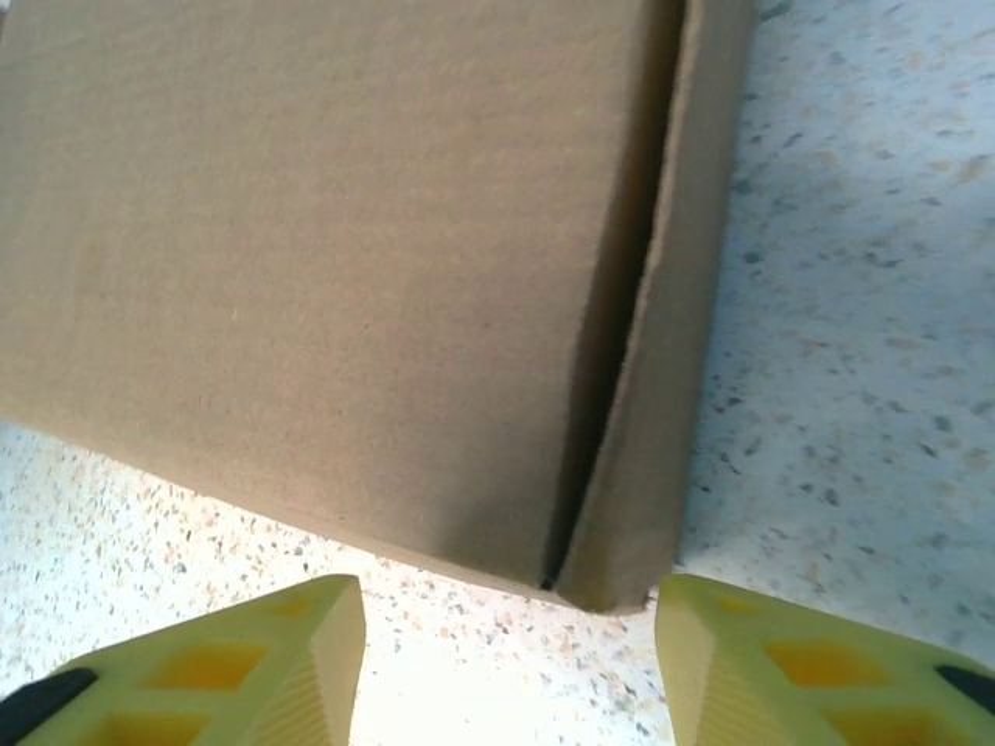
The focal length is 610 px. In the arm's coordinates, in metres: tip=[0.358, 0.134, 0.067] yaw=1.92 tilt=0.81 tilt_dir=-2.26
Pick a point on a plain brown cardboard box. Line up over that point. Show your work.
Plain brown cardboard box: at (358, 268)
Going straight down, the gripper lands at: (513, 603)
Gap right in the picture ≈ -0.034 m
Gap up in the picture ≈ 0.062 m
Picture right, in the arm's axes = (cos(yaw), sin(yaw)) = (cos(1.92), sin(1.92)) = (-0.342, 0.940)
Picture up, in the arm's axes = (-sin(yaw), cos(yaw)) = (-0.940, -0.342)
Move = gap right * picture right + gap up * picture up = -0.034 * (-0.342, 0.940) + 0.062 * (-0.940, -0.342) = (-0.047, -0.053) m
Target = tip + move = (0.358, 0.134) + (-0.047, -0.053) = (0.311, 0.081) m
Length of the move = sqrt((-0.047)^2 + (-0.053)^2) = 0.071 m
Lined up already (within 0.02 m)? 0.071 >= 0.02, so no
